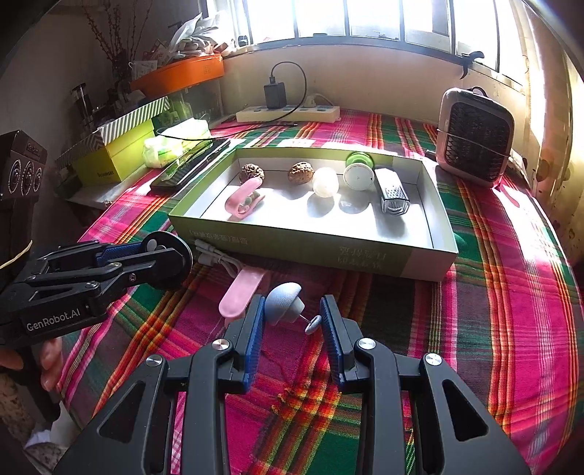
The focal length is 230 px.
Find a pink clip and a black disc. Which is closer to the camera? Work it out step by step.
Pink clip: pixel (246, 198), depth ≈ 22.5 cm
Black disc: pixel (155, 239), depth ≈ 14.5 cm
Depths: 14.5 < 22.5
Answer: black disc
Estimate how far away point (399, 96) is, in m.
0.433
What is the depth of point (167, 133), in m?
0.362
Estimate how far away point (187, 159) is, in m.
0.344
